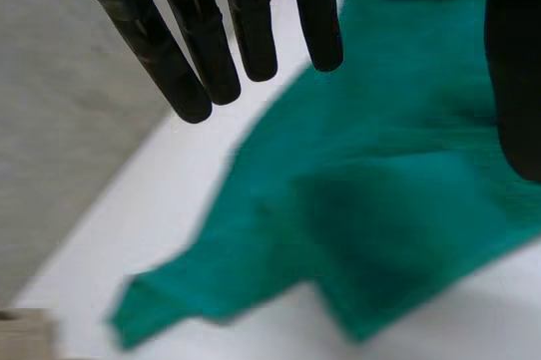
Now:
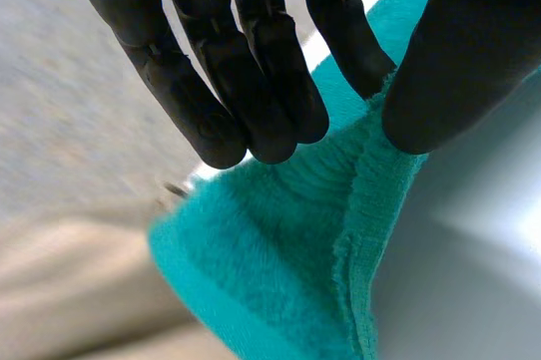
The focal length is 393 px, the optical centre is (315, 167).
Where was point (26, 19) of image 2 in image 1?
out of view
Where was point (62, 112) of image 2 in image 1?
out of view
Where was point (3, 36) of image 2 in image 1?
out of view
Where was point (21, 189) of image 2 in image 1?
out of view
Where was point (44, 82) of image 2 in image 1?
out of view
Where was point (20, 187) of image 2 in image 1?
out of view
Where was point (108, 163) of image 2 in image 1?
out of view
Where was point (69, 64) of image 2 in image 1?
out of view
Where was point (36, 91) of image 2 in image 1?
out of view
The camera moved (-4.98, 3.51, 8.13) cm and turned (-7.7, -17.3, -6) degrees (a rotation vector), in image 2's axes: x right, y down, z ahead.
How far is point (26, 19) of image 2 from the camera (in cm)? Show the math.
In image 1: out of view, so can't triangulate
Depth by eye ≈ 46.4 cm
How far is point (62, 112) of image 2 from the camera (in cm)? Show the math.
In image 1: out of view, so can't triangulate
Depth by eye ≈ 50.1 cm
